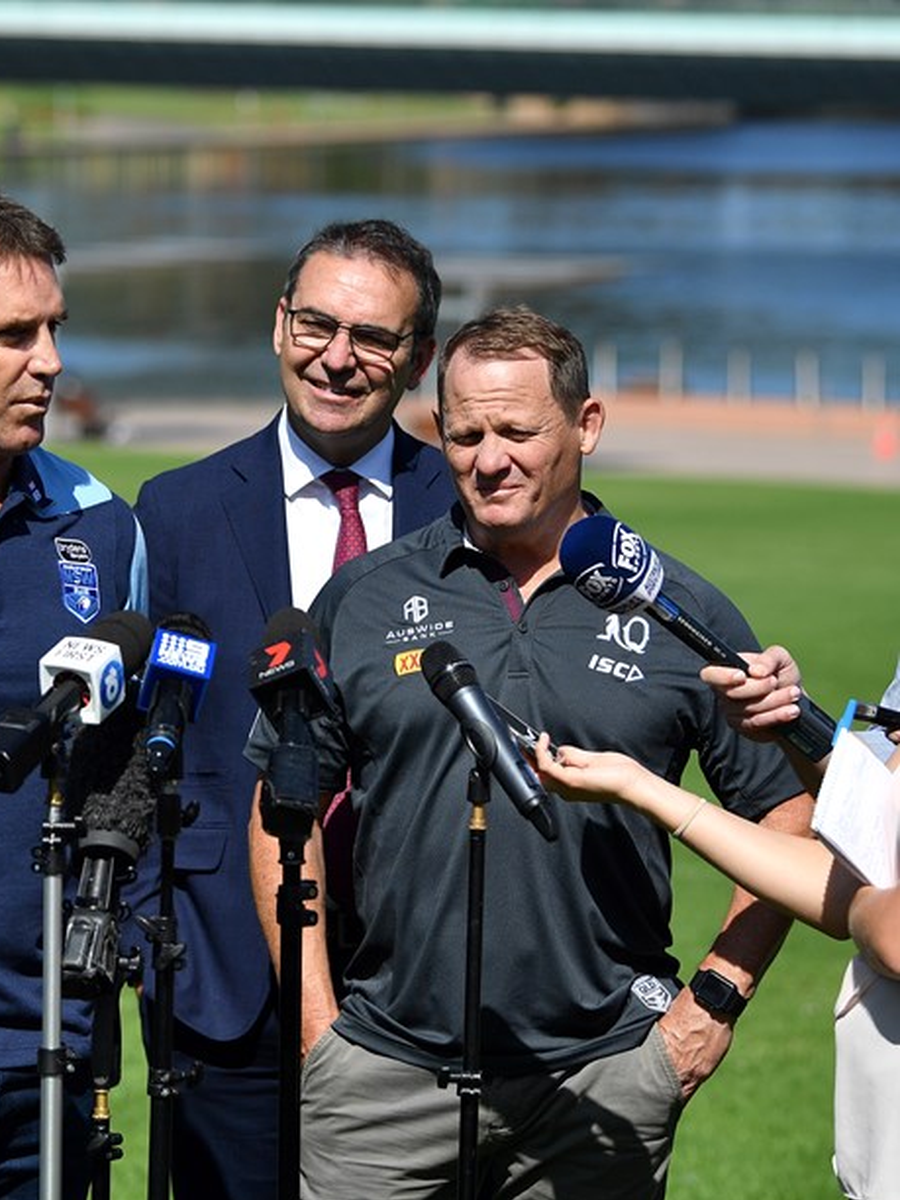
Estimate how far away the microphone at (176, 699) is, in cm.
757.8
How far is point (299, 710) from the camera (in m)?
7.773
